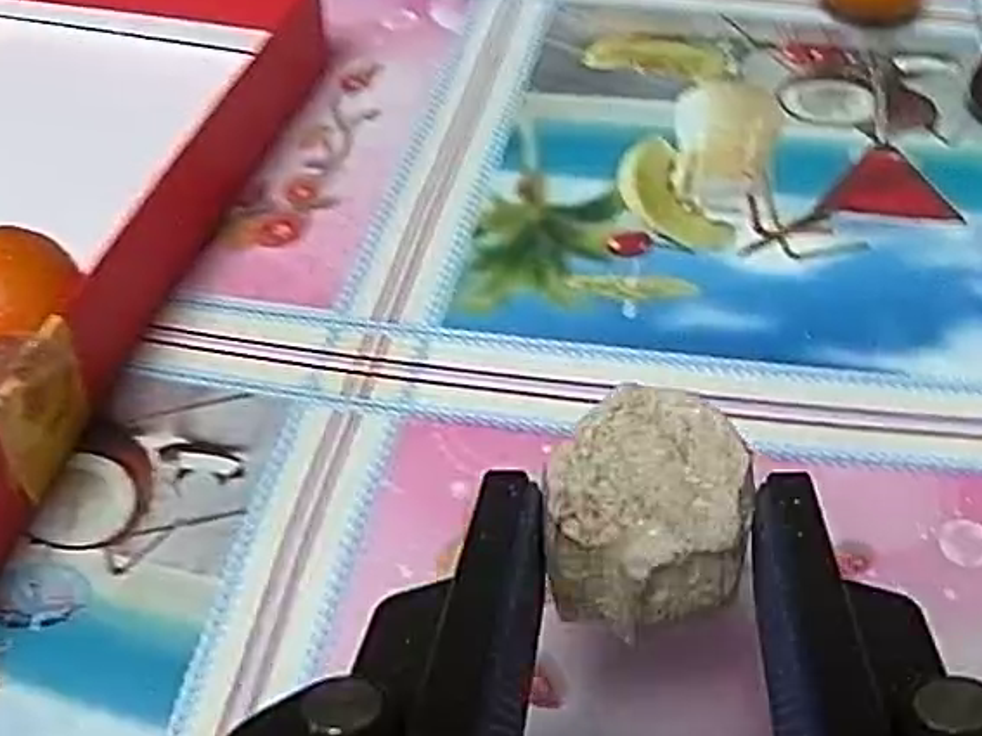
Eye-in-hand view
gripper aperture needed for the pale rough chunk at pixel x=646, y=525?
Roughly 2.2 cm.

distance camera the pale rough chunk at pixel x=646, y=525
Roughly 11.3 cm.

